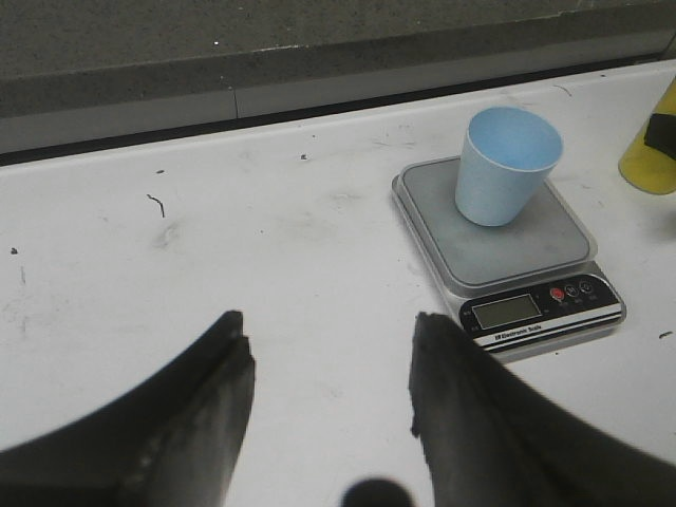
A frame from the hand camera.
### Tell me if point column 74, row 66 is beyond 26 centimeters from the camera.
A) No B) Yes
B

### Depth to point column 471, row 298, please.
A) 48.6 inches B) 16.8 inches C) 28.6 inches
B

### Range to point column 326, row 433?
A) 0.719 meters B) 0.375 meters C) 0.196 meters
B

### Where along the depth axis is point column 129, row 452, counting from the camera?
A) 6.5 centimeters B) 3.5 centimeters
A

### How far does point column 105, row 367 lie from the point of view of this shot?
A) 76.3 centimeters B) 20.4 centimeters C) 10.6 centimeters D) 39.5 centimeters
D

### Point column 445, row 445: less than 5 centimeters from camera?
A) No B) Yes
A

